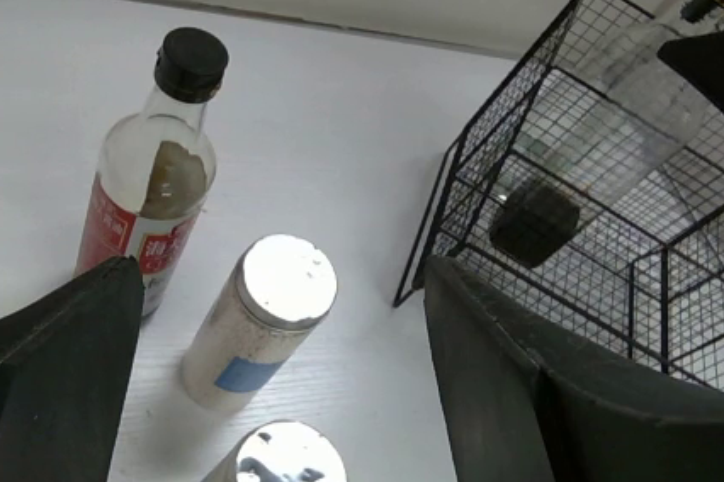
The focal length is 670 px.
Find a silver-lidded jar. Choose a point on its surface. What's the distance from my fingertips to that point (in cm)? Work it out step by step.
Where the fingertips would meet: pixel (281, 268), depth ≈ 14.9 cm
Silver-lidded jar: pixel (277, 292), depth ≈ 36.4 cm
Forward = object depth - fingertip depth = 36.4 - 14.9 = 21.5 cm
Right of the fingertips ≈ -1.0 cm
Down from the fingertips ≈ 3.6 cm
Distance = √(forward² + right² + down²) = √(21.5² + (-1.0)² + 3.6²) = 21.8 cm
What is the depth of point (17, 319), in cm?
10.2
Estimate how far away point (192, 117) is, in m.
0.33
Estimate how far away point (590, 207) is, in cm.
54.8
